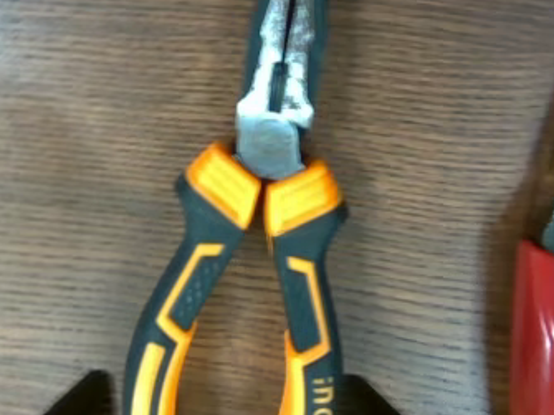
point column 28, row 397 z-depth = 170 mm
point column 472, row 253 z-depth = 155 mm
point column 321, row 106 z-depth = 144 mm
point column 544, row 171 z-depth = 148 mm
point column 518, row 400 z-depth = 154 mm
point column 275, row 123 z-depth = 128 mm
